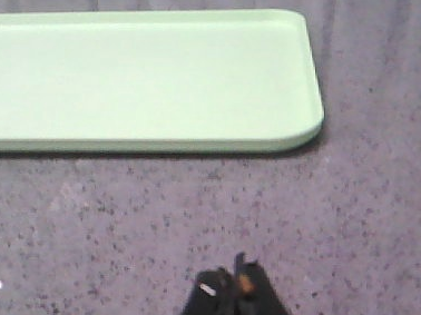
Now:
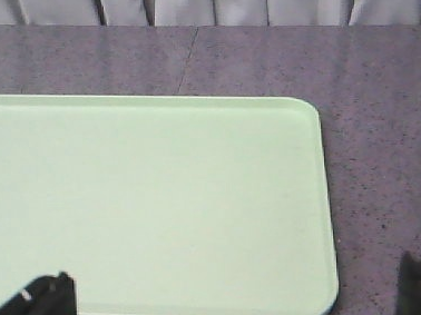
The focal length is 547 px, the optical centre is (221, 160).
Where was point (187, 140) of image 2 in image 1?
[172, 42]
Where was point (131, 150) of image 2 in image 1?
[114, 48]
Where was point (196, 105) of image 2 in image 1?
[182, 20]
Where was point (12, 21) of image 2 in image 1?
out of view
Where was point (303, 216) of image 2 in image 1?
[288, 84]
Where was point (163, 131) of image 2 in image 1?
[147, 37]
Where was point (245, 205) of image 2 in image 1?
[229, 79]
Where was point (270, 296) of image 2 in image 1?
[253, 133]
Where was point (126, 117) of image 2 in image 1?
[110, 30]
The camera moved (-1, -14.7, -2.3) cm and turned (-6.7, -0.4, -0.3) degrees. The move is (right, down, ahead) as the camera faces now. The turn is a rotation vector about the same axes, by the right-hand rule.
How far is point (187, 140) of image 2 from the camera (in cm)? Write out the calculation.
Match in image 1: (172, 42)
Lens distortion: small
Without the rotation = (172, 42) rotated by (6.7, 0.4, 0.3) degrees = (175, -27)
Disparity in y = -27 - 140 = -167 px
Pixels from centre = -27 - 160 = -187 px
Depth = (focal length · move down - pixels from centre · move ahead) / disparity = (547 · (-14.7) - (-187) · (-2.3)) / (-167) = (-8040.9 - 430.1) / (-167) = -8471 / (-167) = 50.7 cm
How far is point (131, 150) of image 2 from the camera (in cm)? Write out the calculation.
Match in image 1: (114, 48)
Lens distortion: small
Without the rotation = (114, 48) rotated by (6.7, 0.4, 0.3) degrees = (115, -21)
Disparity in y = -21 - 150 = -171 px
Pixels from centre = -21 - 160 = -181 px
Depth = (focal length · move down - pixels from centre · move ahead) / disparity = (547 · (-14.7) - (-181) · (-2.3)) / (-171) = (-8040.9 - 416.3) / (-171) = -8457.2 / (-171) = 49.5 cm
